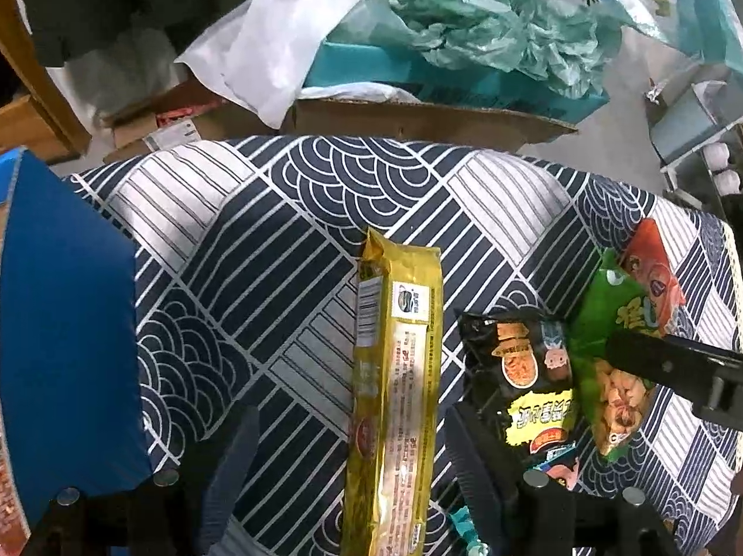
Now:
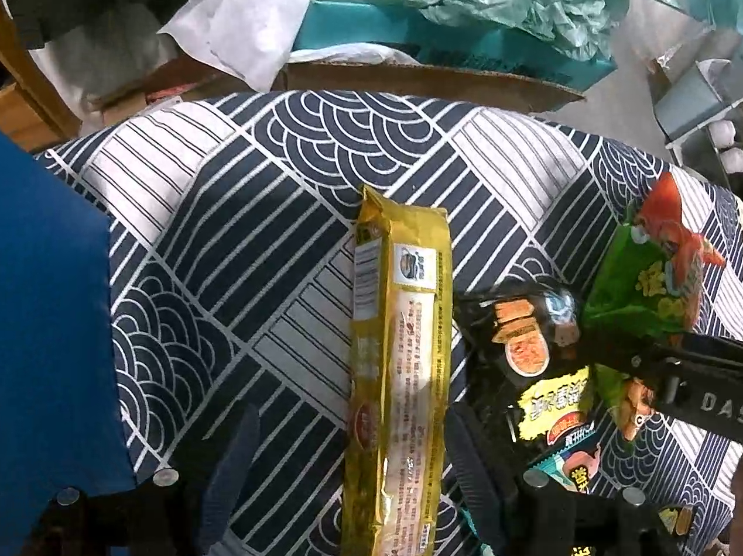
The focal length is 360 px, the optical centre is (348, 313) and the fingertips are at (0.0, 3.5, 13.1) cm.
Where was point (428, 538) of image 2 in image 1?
[419, 537]
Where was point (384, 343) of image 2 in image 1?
[383, 366]
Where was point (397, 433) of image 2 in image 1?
[393, 444]
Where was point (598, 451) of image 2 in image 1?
[577, 465]
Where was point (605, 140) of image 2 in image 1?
[591, 176]
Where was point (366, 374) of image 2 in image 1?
[366, 392]
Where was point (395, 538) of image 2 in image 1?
[390, 536]
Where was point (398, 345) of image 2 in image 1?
[394, 369]
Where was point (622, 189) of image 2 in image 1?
[606, 223]
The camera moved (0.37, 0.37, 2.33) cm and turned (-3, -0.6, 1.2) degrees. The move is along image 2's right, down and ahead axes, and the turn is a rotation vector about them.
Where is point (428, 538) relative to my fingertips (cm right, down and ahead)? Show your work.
Same point in image 1: (419, 537)
Lens distortion: significant, but it mostly cancels in the depth
Corrected for the turn = (419, 537) rotated by (3, 0.6, -1.2) degrees = (425, 511)
Shift in y = 511 − 538 = -27 px
Pixels from centre = 511 − 313 = 198 px
Depth = (focal length × move down − pixels from centre × move ahead) ÷ shift = (360 × 0.37 − 198 × 2.33) ÷ (-27) = (133.2 − 461.34) ÷ (-27) = -328.14 ÷ (-27) = 12.2 cm
Right of the camera ≈ 3.2 cm
Down from the camera ≈ 9.1 cm
Offset = (right, down, depth) − fingertips = (3.2, 9.1, 12.2) − (0.0, 3.5, 13.1) = (3.2, 5.6, -0.9) cm
If I closed now, would that point be between the fingertips? no
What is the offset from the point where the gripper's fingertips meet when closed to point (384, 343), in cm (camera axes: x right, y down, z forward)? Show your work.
Same point in image 1: (383, 366)
Lens distortion: small
Corrected for the turn = (383, 366) rotated by (3, 0.6, -1.2) degrees = (387, 346)
Shift in x = 387 − 384 = 3 px, too small to triangulate
Estimated depth ≈ 13.4 cm
Right of the camera = (x − centre x) × depth ÷ focal length = (384 − 348) × 13.4 ÷ 360 = 1.3 cm
Down from the camera = (y − centre y) × depth ÷ focal length = (343 − 313) × 13.4 ÷ 360 = 1.1 cm
Offset = (right, down, depth) − fingertips = (1.3, 1.1, 13.4) − (0.0, 3.5, 13.1) = (1.3, -2.4, 0.3) cm
If I closed now, would that point be between the fingertips? no
